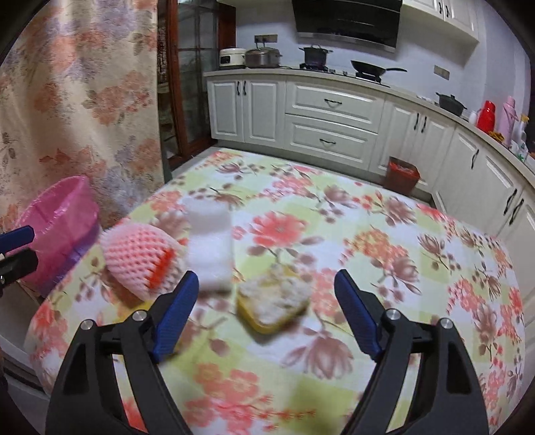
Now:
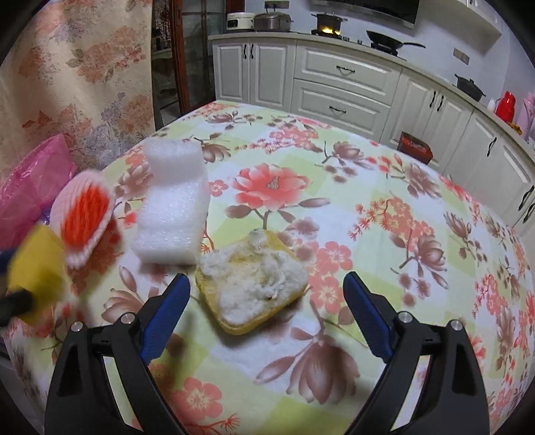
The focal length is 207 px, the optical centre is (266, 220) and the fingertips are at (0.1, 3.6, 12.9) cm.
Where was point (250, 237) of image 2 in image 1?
[271, 269]
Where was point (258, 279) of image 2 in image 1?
[279, 296]
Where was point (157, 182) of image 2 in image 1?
[197, 232]
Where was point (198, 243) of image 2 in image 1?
[231, 275]
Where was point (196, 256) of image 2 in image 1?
[231, 285]
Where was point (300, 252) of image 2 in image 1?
[304, 277]
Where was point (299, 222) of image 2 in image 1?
[302, 256]
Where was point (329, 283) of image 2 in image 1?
[326, 296]
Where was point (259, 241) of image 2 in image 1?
[277, 271]
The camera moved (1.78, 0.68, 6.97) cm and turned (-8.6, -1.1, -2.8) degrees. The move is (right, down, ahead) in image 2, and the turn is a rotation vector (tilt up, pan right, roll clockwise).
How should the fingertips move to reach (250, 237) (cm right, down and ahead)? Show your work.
Same point in image 1: (271, 269)
Lens distortion: small
Without the rotation = (271, 269) rotated by (8.6, 1.1, 2.8) degrees = (273, 237)
Shift in x = 273 - 250 = 23 px
Pixels from centre = 273 - 266 = 7 px
Depth = (focal length * move right - pixels from centre * move ahead) / shift = (207 * 1.78 - 7 * 6.97) / 23 = (368.46 - 48.79) / 23 = 319.67 / 23 = 13.9 cm
Right of the camera = (x - centre x) * depth / focal length = (250 - 266) * 13.9 / 207 = -1.1 cm
Down from the camera = (y - centre y) * depth / focal length = (237 - 220) * 13.9 / 207 = 1.1 cm
From the fingertips = (right, down, depth) - fingertips = (-1.1, 1.1, 13.9) - (0.1, 3.6, 12.9) = (-1.2, -2.5, 1.0) cm
Between the fingers? no
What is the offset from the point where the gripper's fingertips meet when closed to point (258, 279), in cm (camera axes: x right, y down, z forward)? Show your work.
Same point in image 1: (279, 296)
Lens distortion: small
Without the rotation = (279, 296) rotated by (8.6, 1.1, 2.8) degrees = (280, 263)
Shift in x = 280 - 258 = 22 px
Pixels from centre = 280 - 266 = 14 px
Depth = (focal length * move right - pixels from centre * move ahead) / shift = (207 * 1.78 - 14 * 6.97) / 22 = (368.46 - 97.58) / 22 = 270.88 / 22 = 12.3 cm
Right of the camera = (x - centre x) * depth / focal length = (258 - 266) * 12.3 / 207 = -0.5 cm
Down from the camera = (y - centre y) * depth / focal length = (279 - 220) * 12.3 / 207 = 3.5 cm
From the fingertips = (right, down, depth) - fingertips = (-0.5, 3.5, 12.3) - (0.1, 3.6, 12.9) = (-0.6, -0.1, -0.6) cm
Between the fingers? yes
